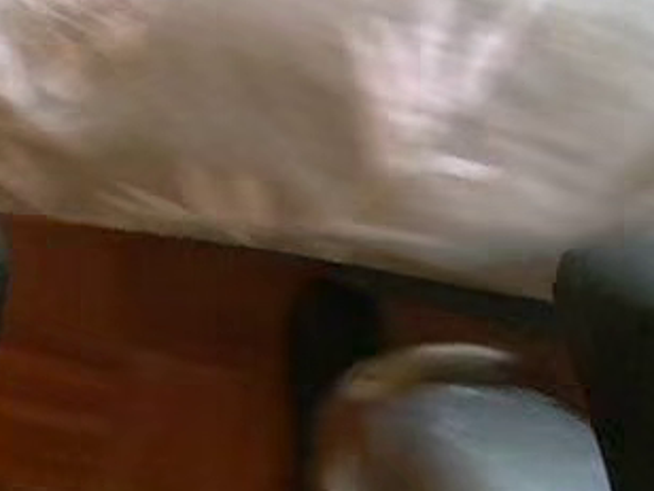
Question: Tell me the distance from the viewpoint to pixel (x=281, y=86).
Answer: approximately 25.4cm

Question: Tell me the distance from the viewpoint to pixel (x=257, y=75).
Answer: approximately 25.3cm

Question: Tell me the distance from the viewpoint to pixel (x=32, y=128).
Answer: approximately 26.7cm

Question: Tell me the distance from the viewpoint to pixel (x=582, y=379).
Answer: approximately 10.5cm

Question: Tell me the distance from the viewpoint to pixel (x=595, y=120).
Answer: approximately 25.6cm

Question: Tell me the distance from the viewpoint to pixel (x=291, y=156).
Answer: approximately 27.0cm

